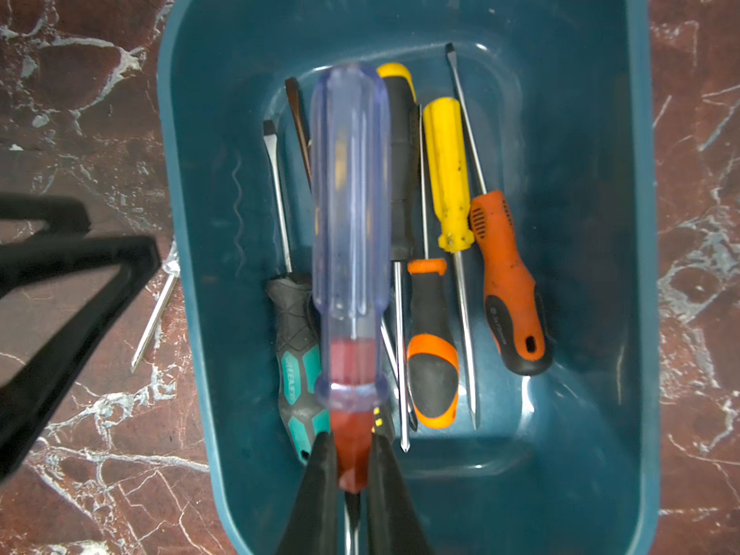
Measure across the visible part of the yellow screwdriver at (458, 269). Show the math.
Physical size ≈ 16.1 cm
Endpoints: (440, 98), (476, 428)
Apparent size = sqrt((476 - 440)^2 + (428 - 98)^2) = 332 px
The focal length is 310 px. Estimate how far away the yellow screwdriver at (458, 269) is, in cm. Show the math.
Distance = focal length * physical size / apparent size = 310 * 16.1 / 332 = 15.0 cm
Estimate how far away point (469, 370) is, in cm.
17.1
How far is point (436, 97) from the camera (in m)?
0.162
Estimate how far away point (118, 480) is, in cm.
21.9
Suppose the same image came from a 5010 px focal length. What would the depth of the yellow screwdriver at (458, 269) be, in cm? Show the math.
Distance = focal length * physical size / apparent size = 5010 * 16.1 / 332 = 243.0 cm
